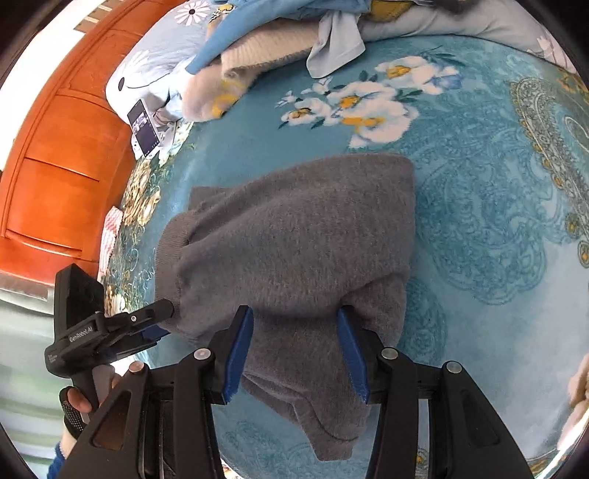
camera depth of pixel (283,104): 10 in
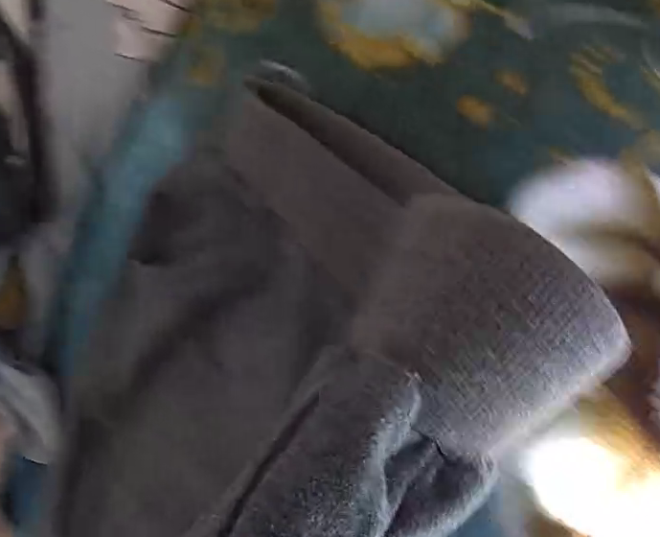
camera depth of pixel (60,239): 16 in
